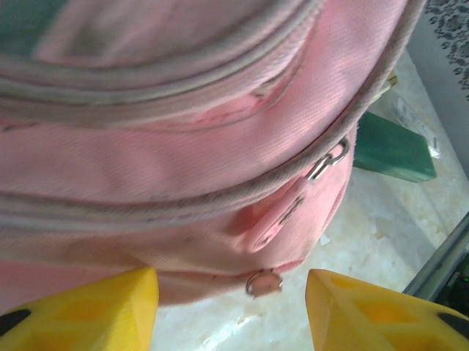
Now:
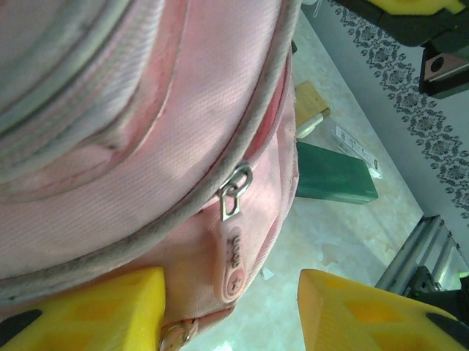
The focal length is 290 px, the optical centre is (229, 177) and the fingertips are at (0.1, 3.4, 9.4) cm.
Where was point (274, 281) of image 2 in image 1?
[330, 247]
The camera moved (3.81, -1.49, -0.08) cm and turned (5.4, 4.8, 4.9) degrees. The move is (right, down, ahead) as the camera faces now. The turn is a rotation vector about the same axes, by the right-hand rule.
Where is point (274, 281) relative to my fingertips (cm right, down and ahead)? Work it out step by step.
In image 1: (330, 247)
Lens distortion: small
Corrected for the turn = (330, 247) rotated by (-5.4, -4.8, -4.9) degrees = (312, 266)
Disparity in x = 312 - 274 = 38 px
Pixels from centre = 312 - 229 = 83 px
Depth = (focal length × move right - pixels from centre × move ahead) / disparity = (290 × 3.81 - 83 × (-0.08)) / 38 = (1104.9 - (-6.64)) / 38 = 1111.54 / 38 = 29.3 cm
Right of the camera = (x - centre x) × depth / focal length = (274 - 229) × 29.3 / 290 = 4.5 cm
Down from the camera = (y - centre y) × depth / focal length = (281 - 177) × 29.3 / 290 = 10.5 cm
From the fingertips = (right, down, depth) - fingertips = (4.5, 10.5, 29.3) - (0.1, 3.4, 9.4) = (4.4, 7.1, 19.9) cm
Between the fingers? no
